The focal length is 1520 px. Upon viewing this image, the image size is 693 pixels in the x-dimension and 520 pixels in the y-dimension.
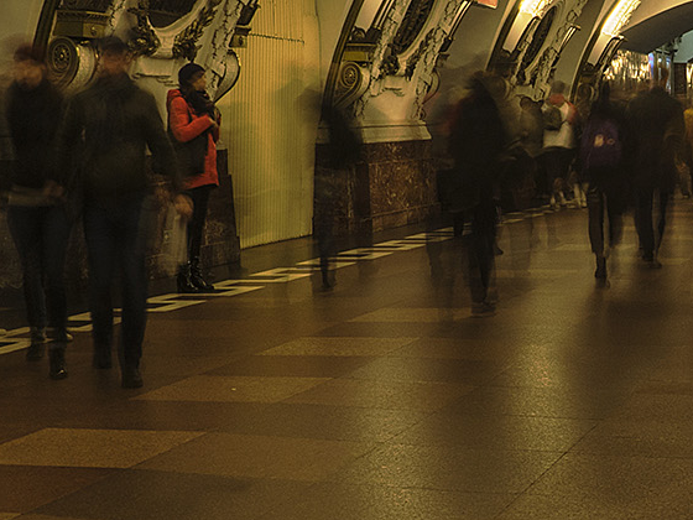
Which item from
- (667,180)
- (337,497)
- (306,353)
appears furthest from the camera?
(667,180)

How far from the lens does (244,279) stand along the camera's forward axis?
40.0ft

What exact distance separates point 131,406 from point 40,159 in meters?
1.76

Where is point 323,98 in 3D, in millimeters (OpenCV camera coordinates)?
(-172, -1224, 11493)

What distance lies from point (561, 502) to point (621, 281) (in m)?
6.54

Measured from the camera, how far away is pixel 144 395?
22.9ft

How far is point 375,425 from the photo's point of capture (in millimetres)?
6200

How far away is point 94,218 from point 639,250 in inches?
303

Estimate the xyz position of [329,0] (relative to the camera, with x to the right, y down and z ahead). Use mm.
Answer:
(-188, -2899, 16894)

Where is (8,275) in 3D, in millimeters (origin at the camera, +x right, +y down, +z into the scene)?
(-2455, 103, 11300)

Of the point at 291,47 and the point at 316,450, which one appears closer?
the point at 316,450

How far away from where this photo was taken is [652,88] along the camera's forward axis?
40.0ft

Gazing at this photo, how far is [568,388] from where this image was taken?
695 centimetres

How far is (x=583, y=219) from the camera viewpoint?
18.8 m

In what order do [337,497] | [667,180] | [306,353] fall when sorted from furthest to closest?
[667,180] > [306,353] > [337,497]

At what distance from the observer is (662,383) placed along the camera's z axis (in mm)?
7044

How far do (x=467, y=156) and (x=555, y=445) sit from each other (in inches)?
161

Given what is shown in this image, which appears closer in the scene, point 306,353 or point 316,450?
point 316,450

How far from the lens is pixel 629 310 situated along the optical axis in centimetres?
963

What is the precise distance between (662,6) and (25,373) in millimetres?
25837

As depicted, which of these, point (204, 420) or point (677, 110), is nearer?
point (204, 420)

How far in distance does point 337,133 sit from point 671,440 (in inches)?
203

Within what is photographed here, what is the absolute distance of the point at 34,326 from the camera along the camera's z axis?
8090 millimetres
